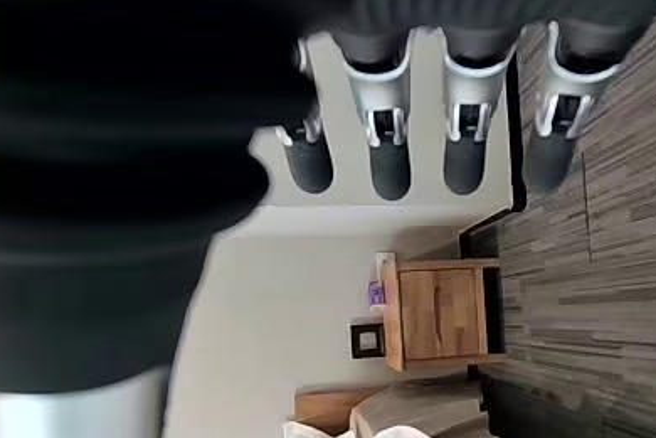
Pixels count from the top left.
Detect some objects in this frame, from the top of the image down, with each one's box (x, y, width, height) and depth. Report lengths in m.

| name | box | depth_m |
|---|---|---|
| wooden nightstand | [380, 253, 123, 118] | 1.867 |
| wooden headboard | [293, 386, 94, 50] | 2.034 |

